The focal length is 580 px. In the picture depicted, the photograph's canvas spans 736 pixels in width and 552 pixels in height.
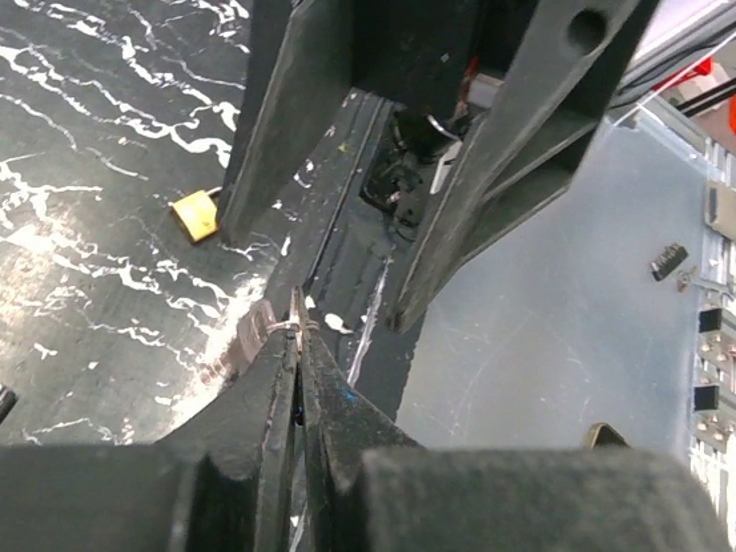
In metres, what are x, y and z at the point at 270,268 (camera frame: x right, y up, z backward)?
(-0.086, 0.007, -0.500)

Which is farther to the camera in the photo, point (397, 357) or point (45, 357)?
point (397, 357)

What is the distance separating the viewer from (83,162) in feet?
1.441

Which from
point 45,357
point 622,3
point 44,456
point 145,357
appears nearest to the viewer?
point 44,456

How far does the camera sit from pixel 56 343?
39.4cm

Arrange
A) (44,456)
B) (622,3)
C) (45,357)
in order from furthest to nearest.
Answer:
(45,357)
(622,3)
(44,456)

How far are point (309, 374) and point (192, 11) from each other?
1.724ft

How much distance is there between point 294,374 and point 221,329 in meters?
0.355

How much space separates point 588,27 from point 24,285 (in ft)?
1.321

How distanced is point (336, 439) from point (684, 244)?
2.862 ft

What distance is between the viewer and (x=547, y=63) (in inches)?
5.08

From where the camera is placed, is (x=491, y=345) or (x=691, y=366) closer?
(x=491, y=345)

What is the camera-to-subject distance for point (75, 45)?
462mm

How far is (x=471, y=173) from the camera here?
0.137 metres

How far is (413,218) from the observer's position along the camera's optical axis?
1.936 feet

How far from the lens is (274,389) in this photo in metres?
0.100

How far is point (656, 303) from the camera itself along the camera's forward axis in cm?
76.2

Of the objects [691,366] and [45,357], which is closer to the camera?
[45,357]

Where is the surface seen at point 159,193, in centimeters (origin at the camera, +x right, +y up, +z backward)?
(-17.5, 6.9, -46.5)

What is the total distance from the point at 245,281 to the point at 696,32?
0.627 m

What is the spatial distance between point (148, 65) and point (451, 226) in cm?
44.8

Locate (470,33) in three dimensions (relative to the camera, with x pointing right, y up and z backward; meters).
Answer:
(0.029, 0.068, -0.166)

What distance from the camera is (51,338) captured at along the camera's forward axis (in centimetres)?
39.3
